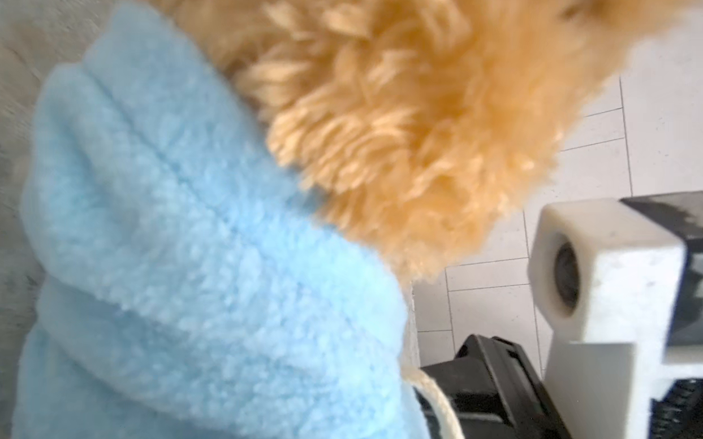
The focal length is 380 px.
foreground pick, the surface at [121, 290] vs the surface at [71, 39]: the surface at [121, 290]
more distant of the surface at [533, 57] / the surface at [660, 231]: the surface at [660, 231]
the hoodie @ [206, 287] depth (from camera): 0.05 meters
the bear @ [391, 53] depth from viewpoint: 0.05 meters
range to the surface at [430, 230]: 0.06 meters
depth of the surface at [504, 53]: 0.05 meters
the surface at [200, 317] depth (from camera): 0.05 meters
